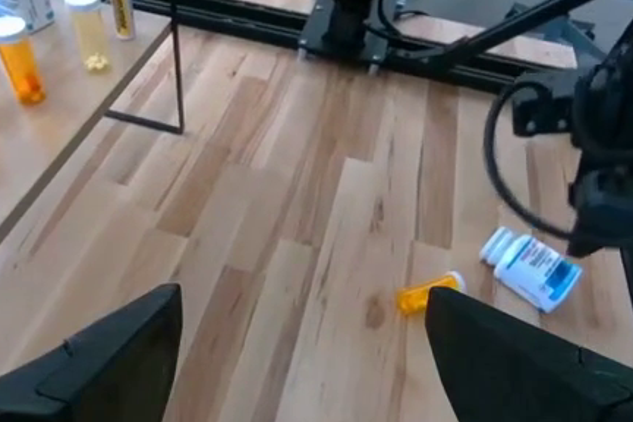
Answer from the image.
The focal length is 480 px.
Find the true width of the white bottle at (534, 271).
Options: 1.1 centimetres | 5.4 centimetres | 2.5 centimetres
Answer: 5.4 centimetres
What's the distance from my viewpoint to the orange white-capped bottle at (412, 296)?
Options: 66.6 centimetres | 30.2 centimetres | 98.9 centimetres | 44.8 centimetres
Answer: 44.8 centimetres
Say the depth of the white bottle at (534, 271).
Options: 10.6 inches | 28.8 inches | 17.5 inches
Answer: 17.5 inches
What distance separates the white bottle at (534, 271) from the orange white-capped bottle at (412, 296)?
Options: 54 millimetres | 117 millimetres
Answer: 117 millimetres
